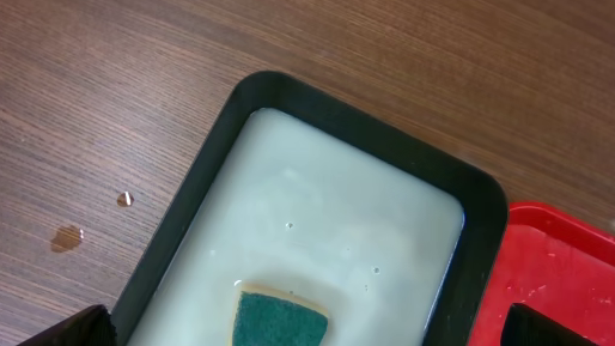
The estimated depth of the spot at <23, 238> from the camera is 0.240 metres.
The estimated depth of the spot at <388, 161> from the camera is 0.275 metres.
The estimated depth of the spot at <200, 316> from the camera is 0.240 metres.
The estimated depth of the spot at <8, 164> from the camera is 0.250 metres.
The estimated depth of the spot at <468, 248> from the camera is 0.256 metres.
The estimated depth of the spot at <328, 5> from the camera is 0.308 metres.
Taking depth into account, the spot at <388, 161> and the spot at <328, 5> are 0.133 metres apart.
